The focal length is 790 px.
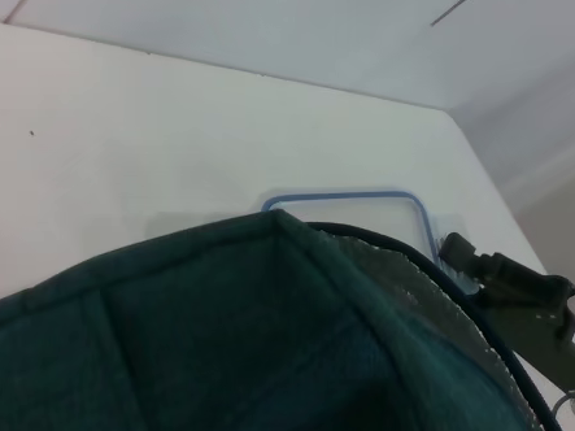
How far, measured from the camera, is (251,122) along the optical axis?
0.617 m

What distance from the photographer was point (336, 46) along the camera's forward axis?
0.669m

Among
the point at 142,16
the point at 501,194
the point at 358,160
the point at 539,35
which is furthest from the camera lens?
the point at 501,194

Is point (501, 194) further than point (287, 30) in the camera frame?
Yes

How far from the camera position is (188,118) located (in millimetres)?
558

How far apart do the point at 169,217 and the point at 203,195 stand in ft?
0.141

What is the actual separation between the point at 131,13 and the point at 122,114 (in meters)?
0.068

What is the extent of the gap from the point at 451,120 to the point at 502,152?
27.8 cm

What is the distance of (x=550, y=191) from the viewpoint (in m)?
1.521

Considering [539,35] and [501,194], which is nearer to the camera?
[539,35]

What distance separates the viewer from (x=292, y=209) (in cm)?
59.7

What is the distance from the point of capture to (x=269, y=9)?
1.885 ft

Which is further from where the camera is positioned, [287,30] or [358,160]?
[358,160]

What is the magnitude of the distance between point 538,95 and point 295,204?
53.3 cm

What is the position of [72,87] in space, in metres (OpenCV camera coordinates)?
(-0.133, -0.079, 0.487)

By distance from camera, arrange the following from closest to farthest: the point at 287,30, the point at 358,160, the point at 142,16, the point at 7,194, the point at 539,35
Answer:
the point at 7,194 < the point at 142,16 < the point at 287,30 < the point at 358,160 < the point at 539,35

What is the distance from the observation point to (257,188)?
57.7 centimetres

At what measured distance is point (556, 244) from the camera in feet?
5.001

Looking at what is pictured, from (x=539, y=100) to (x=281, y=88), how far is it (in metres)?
0.482

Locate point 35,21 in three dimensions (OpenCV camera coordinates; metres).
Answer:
(-0.154, -0.119, 0.483)

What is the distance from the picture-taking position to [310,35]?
0.635 metres

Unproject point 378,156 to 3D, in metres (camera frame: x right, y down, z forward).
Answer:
(0.087, -0.056, 0.752)

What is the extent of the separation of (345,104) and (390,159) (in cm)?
6.9
